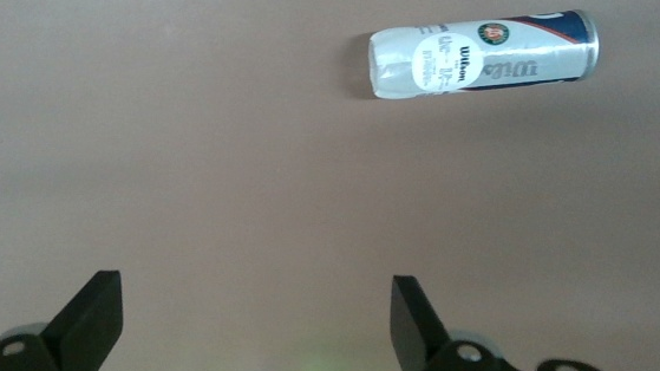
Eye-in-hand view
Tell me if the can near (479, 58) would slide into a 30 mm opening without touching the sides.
No.
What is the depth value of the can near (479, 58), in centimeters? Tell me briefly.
Along the camera's viewing axis, the can near (479, 58) is 45 cm out.
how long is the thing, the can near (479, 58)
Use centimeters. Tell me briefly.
The physical length of the can near (479, 58) comes to roughly 22 cm.
